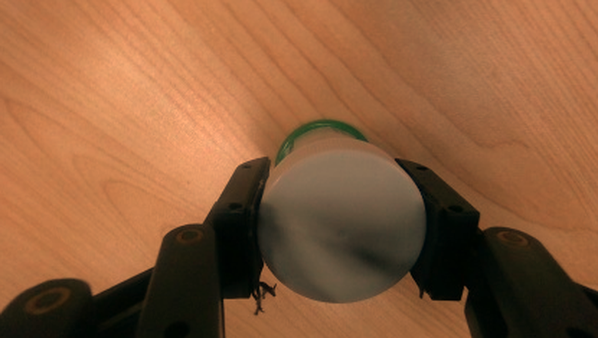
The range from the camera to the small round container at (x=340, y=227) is 0.076 m.
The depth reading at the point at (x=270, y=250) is 0.078 m.
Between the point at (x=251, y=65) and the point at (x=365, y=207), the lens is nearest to the point at (x=365, y=207).
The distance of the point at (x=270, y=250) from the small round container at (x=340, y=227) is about 0.018 m.
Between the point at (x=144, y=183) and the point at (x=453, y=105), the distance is 0.125 m.
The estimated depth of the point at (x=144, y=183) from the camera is 0.127 m.
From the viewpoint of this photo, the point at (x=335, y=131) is 0.116 m away.
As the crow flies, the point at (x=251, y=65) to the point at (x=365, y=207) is 0.070 m.
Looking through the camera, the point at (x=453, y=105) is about 0.118 m away.
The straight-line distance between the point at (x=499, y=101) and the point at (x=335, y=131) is 0.063 m.
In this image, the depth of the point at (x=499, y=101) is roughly 0.117 m.
